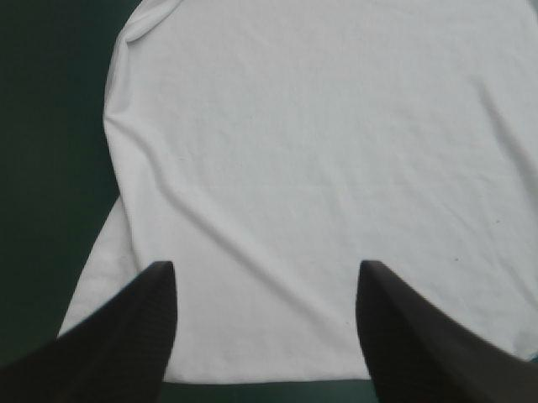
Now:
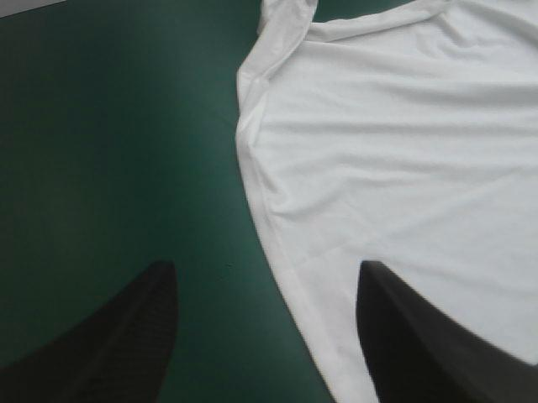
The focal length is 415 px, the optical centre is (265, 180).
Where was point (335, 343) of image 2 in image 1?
[318, 300]
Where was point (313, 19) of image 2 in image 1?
out of view
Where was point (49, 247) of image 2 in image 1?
out of view
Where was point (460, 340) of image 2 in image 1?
on the gripper
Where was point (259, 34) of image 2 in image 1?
out of view
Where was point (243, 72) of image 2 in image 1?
out of view
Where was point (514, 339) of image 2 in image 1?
[509, 300]
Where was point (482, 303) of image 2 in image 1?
[479, 261]
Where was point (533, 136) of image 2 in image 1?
out of view
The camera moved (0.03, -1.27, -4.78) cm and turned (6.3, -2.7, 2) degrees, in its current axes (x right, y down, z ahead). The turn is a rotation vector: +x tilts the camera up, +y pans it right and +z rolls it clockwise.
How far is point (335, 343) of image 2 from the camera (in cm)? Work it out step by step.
Same point in image 1: (318, 300)
Lens distortion: small
Corrected for the turn = (318, 300) rotated by (-6.3, 2.7, -2) degrees = (346, 350)
Disparity in x = 346 - 335 = 11 px
Pixels from centre = 346 - 265 = 81 px
Depth = (focal length × move right - pixels from centre × move ahead) / disparity = (415 × 0.03 - 81 × (-4.78)) / 11 = (12.45 - (-387.18)) / 11 = 399.63 / 11 = 36.3 cm
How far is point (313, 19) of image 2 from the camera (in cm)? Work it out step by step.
Same point in image 1: out of view, so can't triangulate
Estimated depth ≈ 54.1 cm
